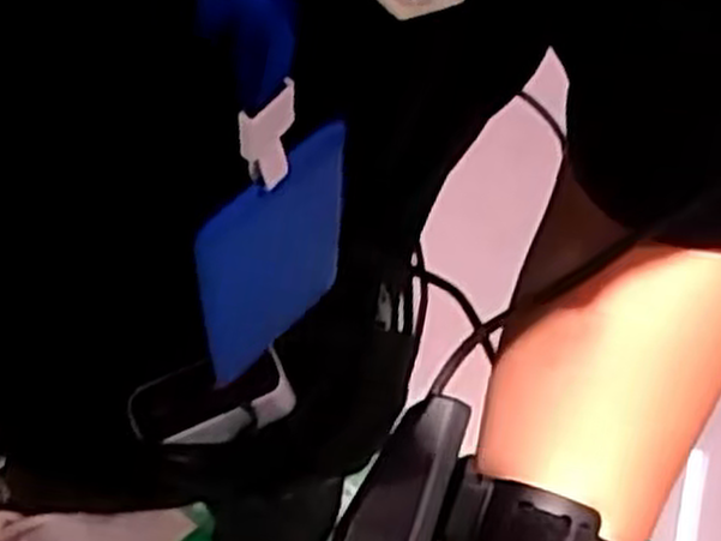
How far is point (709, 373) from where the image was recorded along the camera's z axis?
1.161 feet

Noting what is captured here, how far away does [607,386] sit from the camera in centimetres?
34.6

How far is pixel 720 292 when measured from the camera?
35.4cm

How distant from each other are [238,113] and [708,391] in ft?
0.676

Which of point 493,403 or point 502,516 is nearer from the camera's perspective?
point 502,516

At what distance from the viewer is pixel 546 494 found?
1.092 ft

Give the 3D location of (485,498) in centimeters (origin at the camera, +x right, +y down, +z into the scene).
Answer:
(4.5, 8.3, 34.4)

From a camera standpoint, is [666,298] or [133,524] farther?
[133,524]

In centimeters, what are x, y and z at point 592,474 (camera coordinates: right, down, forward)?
(8.2, 7.2, 33.5)

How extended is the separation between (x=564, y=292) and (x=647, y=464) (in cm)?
7.0

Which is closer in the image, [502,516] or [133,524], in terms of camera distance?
[502,516]

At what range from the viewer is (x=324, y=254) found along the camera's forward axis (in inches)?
14.63

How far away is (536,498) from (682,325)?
0.278ft

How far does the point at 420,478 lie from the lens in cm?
34.5

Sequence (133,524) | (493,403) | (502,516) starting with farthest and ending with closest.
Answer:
(133,524), (493,403), (502,516)

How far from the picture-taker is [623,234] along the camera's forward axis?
350mm

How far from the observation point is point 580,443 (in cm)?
33.9

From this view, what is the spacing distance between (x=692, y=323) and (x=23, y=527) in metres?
1.173

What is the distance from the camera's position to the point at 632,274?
0.354 metres

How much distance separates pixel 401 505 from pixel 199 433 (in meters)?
0.108

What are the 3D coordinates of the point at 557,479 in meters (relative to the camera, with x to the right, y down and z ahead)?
(0.069, 0.074, 0.335)

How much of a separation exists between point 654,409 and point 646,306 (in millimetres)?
38

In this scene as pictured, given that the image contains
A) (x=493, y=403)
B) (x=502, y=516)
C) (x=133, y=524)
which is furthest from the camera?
(x=133, y=524)
